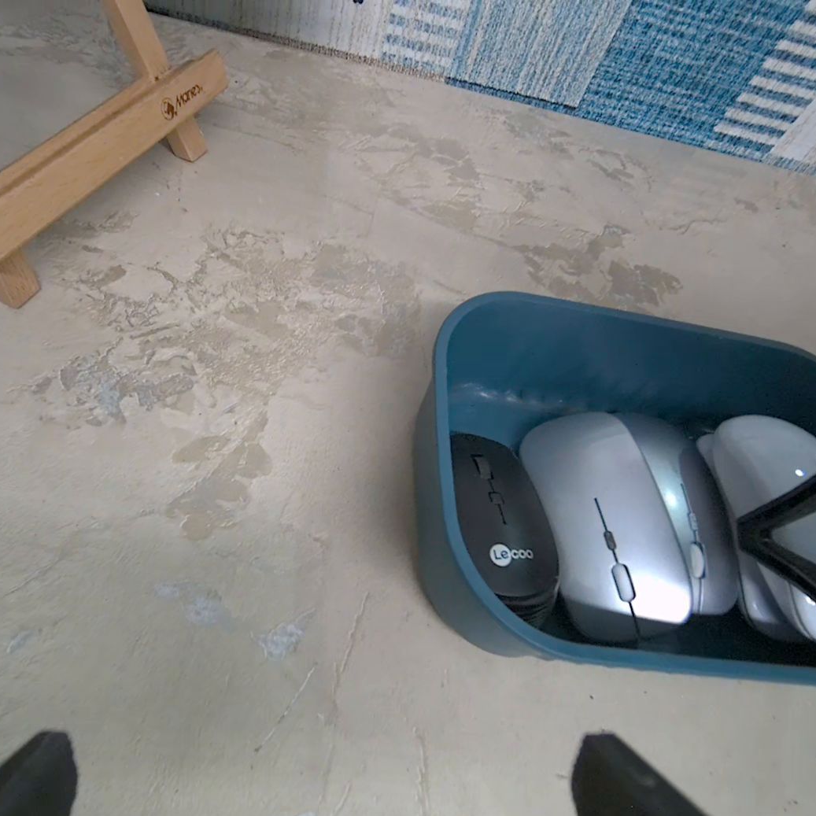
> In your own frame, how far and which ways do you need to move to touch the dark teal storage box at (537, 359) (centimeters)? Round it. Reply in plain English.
The end effector reaches the dark teal storage box with its fingertips after moving 11 cm to the right, 0 cm up and 21 cm forward.
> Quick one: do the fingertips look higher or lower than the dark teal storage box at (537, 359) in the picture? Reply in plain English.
The fingertips are lower in the picture.
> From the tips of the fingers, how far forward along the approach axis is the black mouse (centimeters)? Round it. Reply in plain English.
Along where the gripper points, the separation between its tips and the black mouse is 14 cm.
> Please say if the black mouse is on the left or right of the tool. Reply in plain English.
From the hand's current position, the black mouse is to the right.
